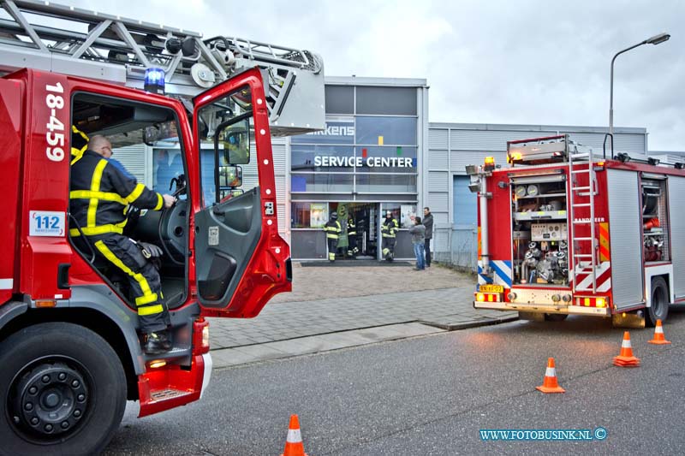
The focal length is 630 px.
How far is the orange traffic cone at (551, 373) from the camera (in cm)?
609.0
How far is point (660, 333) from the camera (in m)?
8.672
